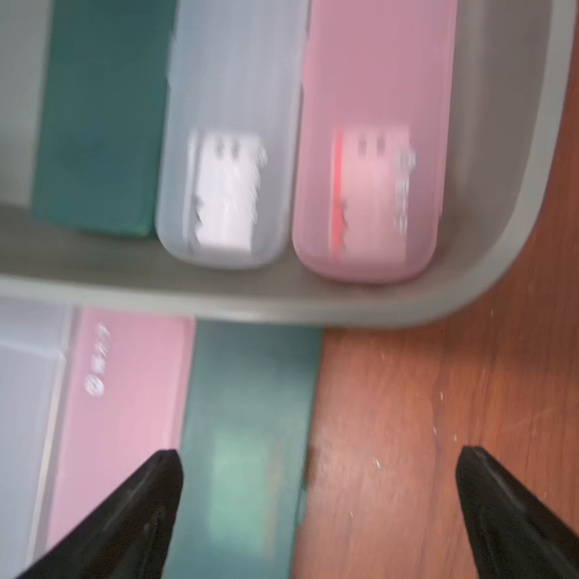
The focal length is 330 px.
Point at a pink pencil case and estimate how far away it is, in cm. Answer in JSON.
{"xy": [379, 49], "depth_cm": 16.0}
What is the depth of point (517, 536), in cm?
7.1
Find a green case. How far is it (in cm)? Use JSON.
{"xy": [96, 177], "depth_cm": 18.6}
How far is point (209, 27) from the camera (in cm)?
18.5
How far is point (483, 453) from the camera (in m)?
0.089
